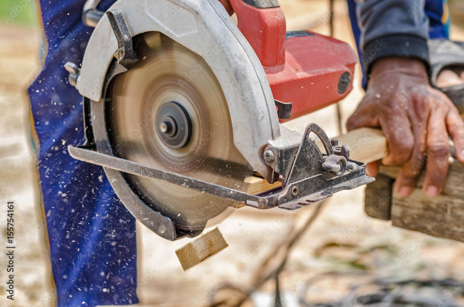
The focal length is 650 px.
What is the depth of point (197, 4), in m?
0.515
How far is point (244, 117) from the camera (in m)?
0.510
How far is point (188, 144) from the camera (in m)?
0.570
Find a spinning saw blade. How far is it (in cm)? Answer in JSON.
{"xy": [175, 130], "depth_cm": 56.5}
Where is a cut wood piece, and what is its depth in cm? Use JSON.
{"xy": [201, 248], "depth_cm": 59.9}
